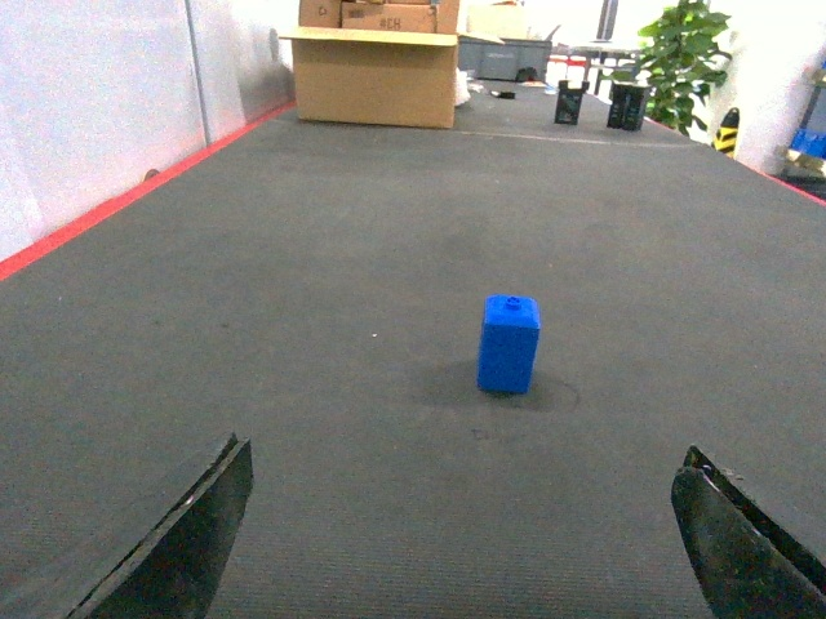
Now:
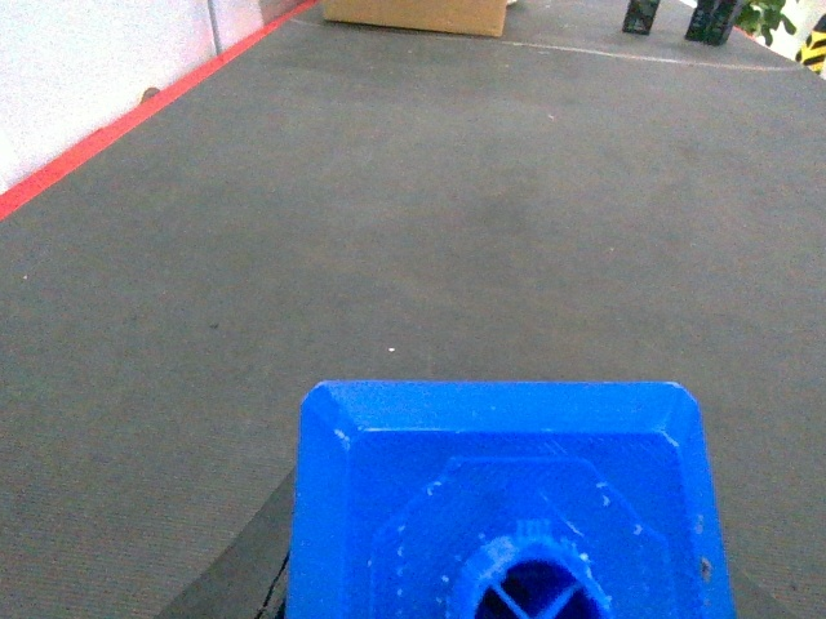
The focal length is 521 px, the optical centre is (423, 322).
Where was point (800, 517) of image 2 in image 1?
[702, 423]
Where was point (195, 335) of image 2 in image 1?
[210, 332]
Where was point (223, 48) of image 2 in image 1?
[213, 141]
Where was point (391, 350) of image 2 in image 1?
[374, 335]
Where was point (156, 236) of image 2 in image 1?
[168, 269]
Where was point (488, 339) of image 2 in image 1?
[452, 326]
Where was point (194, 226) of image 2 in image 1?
[200, 262]
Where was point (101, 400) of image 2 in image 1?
[135, 376]
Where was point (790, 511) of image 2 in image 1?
[694, 420]
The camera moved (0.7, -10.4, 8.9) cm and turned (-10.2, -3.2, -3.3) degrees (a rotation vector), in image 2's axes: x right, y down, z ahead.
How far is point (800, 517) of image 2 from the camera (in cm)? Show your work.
Match in image 1: (702, 423)
Lens distortion: small
Without the rotation = (702, 423) rotated by (10.2, 3.2, 3.3) degrees = (730, 348)
Parallax in y = 348 - 517 = -169 px
Pixels from centre = 348 - 322 = 26 px
Depth = (focal length * move down - pixels from centre * move ahead) / parallax = (521 * (-10.4) - 26 * 8.9) / (-169) = (-5418.4 - 231.4) / (-169) = -5649.8 / (-169) = 33.4 cm
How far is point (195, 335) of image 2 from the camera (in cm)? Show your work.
Match in image 1: (210, 332)
Lens distortion: small
Without the rotation = (210, 332) rotated by (10.2, 3.2, 3.3) degrees = (243, 228)
Parallax in y = 228 - 335 = -107 px
Pixels from centre = 228 - 322 = -94 px
Depth = (focal length * move down - pixels from centre * move ahead) / parallax = (521 * (-10.4) - (-94) * 8.9) / (-107) = (-5418.4 - (-836.6)) / (-107) = -4581.8 / (-107) = 42.8 cm
